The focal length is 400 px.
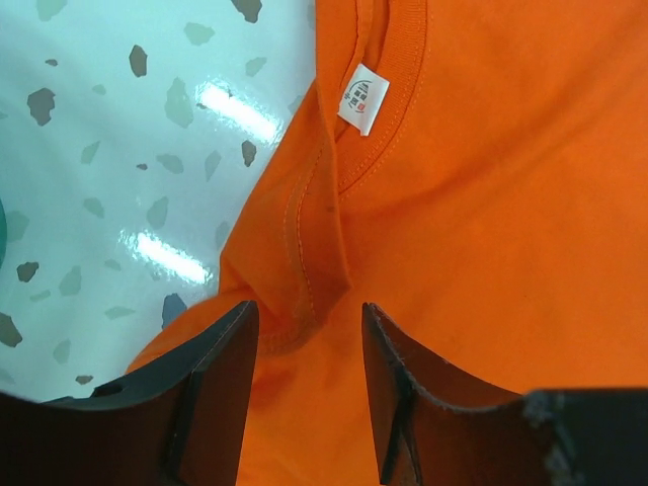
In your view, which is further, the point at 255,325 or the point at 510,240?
the point at 510,240

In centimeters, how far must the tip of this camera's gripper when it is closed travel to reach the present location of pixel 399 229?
7.9

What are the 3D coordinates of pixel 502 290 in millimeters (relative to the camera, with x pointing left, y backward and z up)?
(-94, -214, -24)

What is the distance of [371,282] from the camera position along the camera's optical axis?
207 millimetres

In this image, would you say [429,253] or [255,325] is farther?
[429,253]

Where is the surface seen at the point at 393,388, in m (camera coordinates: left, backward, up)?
(-0.013, -0.079, -0.029)

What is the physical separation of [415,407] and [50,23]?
0.734 feet

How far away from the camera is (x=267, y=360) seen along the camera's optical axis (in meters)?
0.203

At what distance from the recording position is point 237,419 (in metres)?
0.110

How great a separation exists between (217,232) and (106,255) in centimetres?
5.7

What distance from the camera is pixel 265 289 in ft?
0.619

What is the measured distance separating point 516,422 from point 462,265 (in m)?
0.182

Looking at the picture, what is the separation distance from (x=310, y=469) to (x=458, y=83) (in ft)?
0.719

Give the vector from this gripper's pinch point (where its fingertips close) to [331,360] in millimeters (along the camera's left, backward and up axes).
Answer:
(-9, -64, -37)

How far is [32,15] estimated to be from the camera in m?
0.178

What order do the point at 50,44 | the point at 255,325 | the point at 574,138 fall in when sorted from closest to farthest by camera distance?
the point at 255,325, the point at 50,44, the point at 574,138

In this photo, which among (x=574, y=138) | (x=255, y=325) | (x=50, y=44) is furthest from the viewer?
(x=574, y=138)

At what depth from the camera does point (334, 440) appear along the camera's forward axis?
0.715ft

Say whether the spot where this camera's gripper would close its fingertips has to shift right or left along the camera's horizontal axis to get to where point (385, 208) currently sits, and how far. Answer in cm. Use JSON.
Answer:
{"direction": "right", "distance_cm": 3.6}

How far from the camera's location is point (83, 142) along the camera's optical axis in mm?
188

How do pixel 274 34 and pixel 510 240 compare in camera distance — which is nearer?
pixel 274 34

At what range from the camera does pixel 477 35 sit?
0.192 m

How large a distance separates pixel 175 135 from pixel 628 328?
26.7 cm

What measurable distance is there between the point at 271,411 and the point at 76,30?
0.209 m

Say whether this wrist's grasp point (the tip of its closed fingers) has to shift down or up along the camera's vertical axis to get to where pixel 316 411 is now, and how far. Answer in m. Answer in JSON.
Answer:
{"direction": "down", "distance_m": 0.066}

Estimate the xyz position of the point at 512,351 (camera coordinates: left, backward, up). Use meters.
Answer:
(-0.102, -0.220, -0.059)

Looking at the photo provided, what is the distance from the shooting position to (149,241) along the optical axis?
0.649 ft
